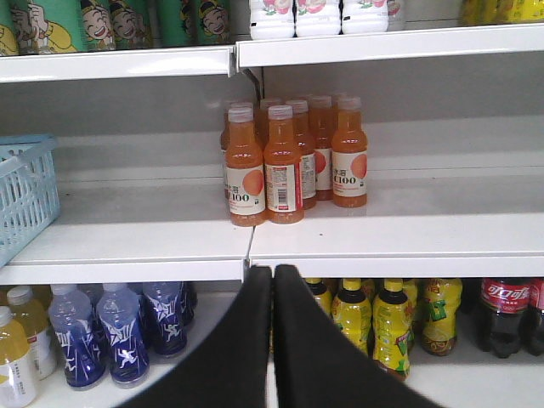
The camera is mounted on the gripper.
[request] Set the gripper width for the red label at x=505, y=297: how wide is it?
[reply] 5.4 centimetres
